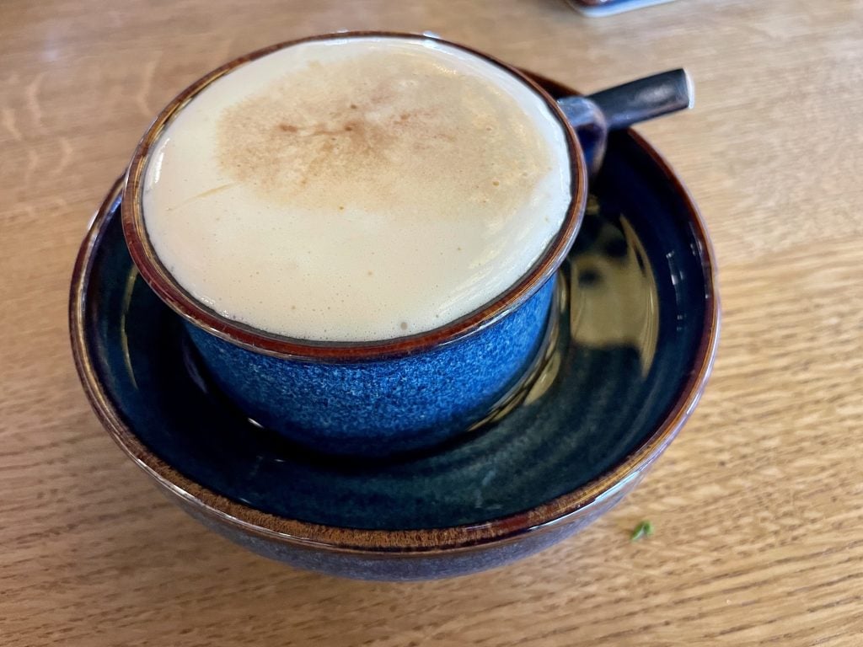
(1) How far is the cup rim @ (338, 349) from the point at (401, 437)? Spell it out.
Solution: two inches
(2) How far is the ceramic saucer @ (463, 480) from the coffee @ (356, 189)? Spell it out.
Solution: three inches
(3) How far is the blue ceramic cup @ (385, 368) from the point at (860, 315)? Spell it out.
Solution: six inches
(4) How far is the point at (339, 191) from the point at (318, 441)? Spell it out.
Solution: two inches
